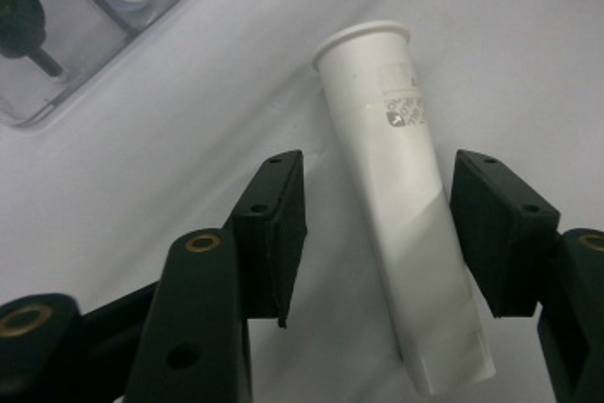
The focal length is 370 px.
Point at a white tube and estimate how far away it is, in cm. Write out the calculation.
Pixel: (362, 62)
Edges: (369, 216), (445, 197)
Apparent size = sqrt((445 - 369)**2 + (216 - 197)**2) = 78 px
Real size ~ 2.0 cm
Depth = focal length * real size / apparent size = 370 * 2.0 / 78 = 9.5 cm
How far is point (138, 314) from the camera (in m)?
0.066
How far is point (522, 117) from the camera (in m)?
0.116
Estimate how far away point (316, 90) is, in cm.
11.3
